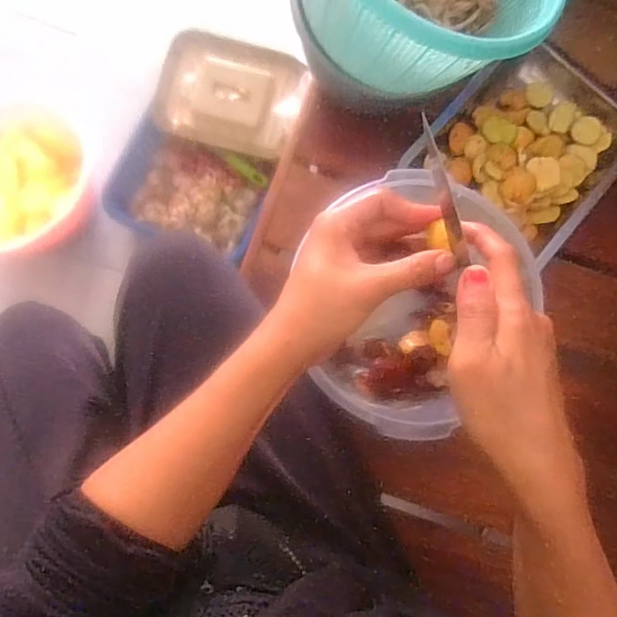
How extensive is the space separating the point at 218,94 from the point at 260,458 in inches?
26.59

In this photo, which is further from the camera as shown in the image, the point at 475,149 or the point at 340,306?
the point at 475,149

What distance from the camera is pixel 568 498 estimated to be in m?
0.29

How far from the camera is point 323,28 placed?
0.44 m

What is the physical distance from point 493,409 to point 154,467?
0.627 ft

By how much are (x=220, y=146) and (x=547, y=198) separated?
1.780ft

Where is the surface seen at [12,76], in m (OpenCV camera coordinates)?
(-0.562, -0.440, 0.986)

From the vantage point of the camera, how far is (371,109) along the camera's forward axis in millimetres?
539

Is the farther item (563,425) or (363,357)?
(363,357)

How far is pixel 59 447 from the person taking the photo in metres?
0.47

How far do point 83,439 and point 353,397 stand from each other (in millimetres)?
252

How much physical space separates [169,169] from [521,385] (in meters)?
0.76

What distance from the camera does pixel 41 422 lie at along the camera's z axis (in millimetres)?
474

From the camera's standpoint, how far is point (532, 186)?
55.7 cm

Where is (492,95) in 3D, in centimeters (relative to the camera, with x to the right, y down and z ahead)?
(20.6, -23.9, 60.0)

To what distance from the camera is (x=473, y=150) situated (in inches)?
22.88

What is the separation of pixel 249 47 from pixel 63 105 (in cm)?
41.8

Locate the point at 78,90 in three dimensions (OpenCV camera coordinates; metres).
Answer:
(-0.457, -0.431, 1.032)

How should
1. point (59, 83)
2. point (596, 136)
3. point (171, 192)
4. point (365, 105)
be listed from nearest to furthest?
1. point (365, 105)
2. point (596, 136)
3. point (171, 192)
4. point (59, 83)

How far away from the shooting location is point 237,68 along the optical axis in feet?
2.88

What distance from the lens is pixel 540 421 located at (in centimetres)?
28.7

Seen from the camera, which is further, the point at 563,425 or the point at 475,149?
the point at 475,149

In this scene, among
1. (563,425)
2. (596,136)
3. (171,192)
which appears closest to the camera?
(563,425)
